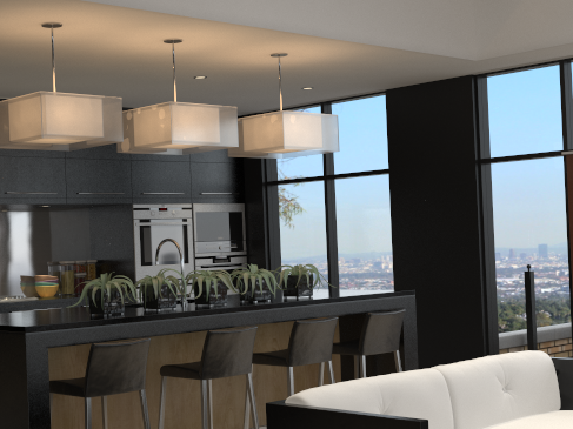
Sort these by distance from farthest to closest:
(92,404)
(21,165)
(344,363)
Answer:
(21,165)
(344,363)
(92,404)

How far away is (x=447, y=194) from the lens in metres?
8.75

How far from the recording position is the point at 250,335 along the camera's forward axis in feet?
19.5

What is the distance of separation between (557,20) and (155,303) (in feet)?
11.7

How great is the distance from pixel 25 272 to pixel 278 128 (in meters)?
3.57

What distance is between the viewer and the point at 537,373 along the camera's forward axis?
5.53m

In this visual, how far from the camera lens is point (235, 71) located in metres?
7.81

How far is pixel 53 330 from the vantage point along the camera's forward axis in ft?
16.8

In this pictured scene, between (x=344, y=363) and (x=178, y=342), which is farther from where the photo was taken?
(x=344, y=363)

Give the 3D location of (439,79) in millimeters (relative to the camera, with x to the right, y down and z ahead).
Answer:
(1258, -1119, 8762)

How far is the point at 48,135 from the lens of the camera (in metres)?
5.51

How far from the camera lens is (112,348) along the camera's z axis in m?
5.23

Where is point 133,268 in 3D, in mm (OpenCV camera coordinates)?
(-1397, 495, 9400)

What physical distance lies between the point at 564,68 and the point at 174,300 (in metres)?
3.77

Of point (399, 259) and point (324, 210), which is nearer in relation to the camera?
point (399, 259)

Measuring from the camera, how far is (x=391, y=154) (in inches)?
361

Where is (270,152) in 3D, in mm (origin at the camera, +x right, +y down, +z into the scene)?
(-119, -437, 7318)

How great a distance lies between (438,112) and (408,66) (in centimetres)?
90

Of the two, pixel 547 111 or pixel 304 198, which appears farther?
pixel 304 198

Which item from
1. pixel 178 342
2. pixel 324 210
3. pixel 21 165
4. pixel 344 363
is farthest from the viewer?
pixel 324 210

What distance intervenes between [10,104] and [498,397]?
3044 mm

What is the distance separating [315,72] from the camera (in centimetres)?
806

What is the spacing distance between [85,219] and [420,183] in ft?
10.5
